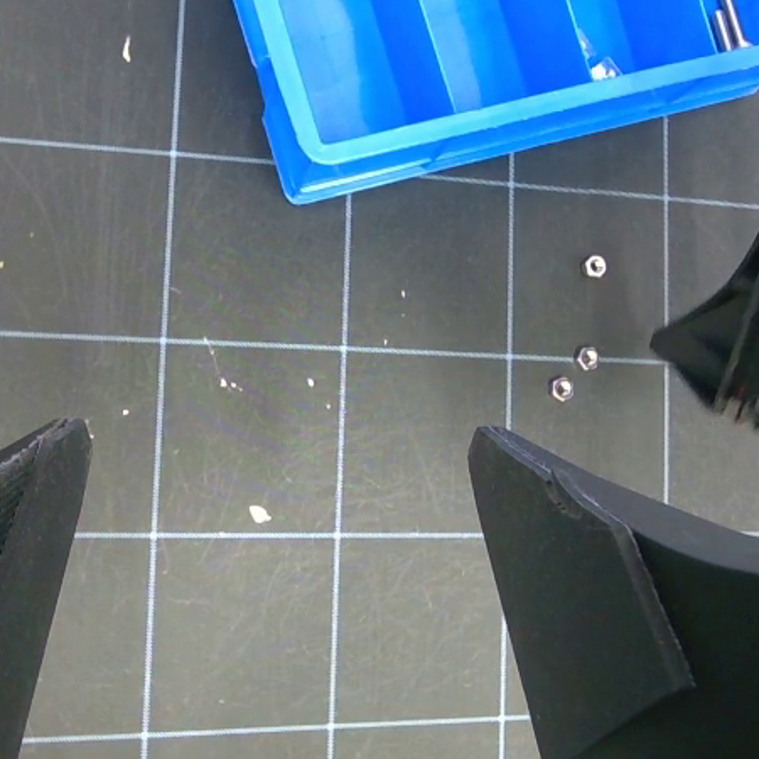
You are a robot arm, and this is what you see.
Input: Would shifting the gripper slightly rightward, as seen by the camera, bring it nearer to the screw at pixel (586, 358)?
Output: yes
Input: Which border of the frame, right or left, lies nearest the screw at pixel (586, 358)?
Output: right
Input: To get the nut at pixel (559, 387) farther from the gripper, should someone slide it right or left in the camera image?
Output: right
